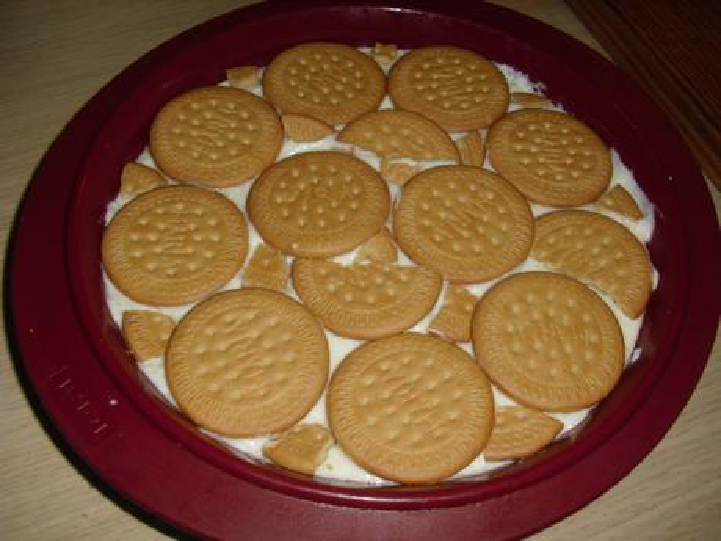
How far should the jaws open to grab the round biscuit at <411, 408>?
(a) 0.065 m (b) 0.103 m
(a)
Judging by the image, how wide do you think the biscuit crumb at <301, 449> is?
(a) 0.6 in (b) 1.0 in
(b)
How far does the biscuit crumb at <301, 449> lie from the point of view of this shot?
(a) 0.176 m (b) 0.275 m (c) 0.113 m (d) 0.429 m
(d)
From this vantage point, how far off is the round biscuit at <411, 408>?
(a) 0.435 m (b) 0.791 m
(a)
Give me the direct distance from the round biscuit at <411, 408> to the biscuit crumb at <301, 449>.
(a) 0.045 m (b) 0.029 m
(a)
